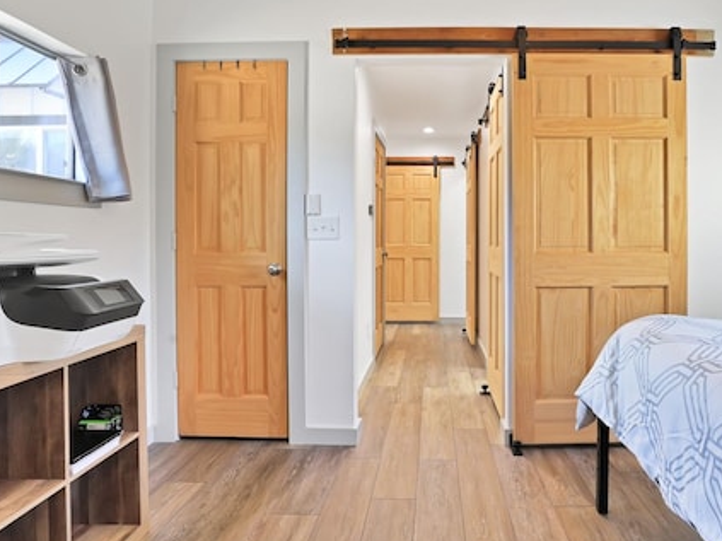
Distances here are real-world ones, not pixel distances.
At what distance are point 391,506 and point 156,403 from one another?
148cm

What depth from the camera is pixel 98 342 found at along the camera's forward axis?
152 centimetres

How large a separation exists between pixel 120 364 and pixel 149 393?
104cm

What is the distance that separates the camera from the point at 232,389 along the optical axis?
279cm

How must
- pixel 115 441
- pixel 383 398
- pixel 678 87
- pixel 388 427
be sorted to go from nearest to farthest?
pixel 115 441 < pixel 678 87 < pixel 388 427 < pixel 383 398

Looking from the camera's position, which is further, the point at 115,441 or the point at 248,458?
the point at 248,458

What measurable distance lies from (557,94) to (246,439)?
2447mm

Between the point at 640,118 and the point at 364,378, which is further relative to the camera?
the point at 364,378

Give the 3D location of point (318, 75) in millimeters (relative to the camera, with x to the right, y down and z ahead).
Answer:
(-209, -1022, 2567)

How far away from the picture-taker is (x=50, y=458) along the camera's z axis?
1.57m

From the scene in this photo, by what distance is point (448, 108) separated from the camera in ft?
13.7

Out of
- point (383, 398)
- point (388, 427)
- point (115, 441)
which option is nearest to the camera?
point (115, 441)

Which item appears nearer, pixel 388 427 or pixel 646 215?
pixel 646 215

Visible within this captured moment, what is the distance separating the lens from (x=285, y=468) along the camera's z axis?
2428 millimetres

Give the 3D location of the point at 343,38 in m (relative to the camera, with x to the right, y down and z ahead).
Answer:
(-0.08, -1.21, 2.52)

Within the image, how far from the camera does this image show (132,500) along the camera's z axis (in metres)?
1.92

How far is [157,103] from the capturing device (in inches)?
108

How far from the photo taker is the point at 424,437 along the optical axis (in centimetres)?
269

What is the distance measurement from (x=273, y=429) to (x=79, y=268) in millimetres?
1214

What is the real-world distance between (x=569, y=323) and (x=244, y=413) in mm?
1781

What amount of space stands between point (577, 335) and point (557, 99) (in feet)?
4.02

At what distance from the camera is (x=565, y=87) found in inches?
92.6

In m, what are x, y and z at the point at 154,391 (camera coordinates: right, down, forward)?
(-1.08, 0.64, 2.85)
